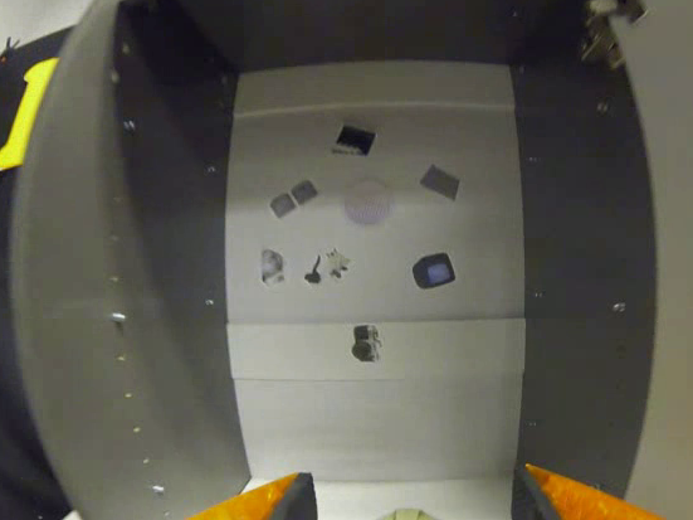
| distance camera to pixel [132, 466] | 9 in |
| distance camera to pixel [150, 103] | 12 in |
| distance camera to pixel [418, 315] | 17 in |
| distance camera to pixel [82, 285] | 9 in |
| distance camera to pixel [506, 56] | 17 in |
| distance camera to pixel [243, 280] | 18 in |
